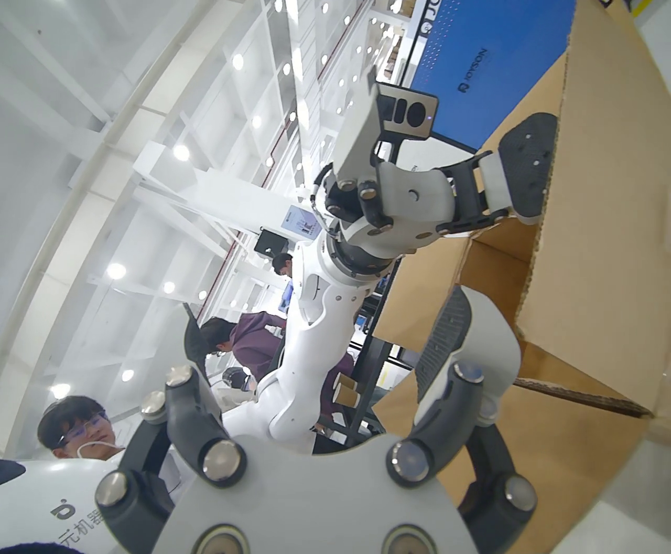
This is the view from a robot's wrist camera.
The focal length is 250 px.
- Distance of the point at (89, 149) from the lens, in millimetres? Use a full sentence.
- The camera is separated from the point at (89, 149) by 2708 millimetres.
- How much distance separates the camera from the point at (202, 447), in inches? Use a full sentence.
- The z-distance from the camera to the point at (202, 447) is 2.4 inches.
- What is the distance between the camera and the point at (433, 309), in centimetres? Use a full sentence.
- The distance from the camera to the point at (433, 309) is 42.5 centimetres.
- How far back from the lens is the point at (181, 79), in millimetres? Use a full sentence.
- The point at (181, 79) has a depth from the camera of 2818 millimetres.
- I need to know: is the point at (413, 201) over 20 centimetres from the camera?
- no
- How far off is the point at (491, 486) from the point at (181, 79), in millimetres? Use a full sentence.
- The straight-line distance between the point at (181, 79) and the point at (491, 486) is 4069 millimetres.
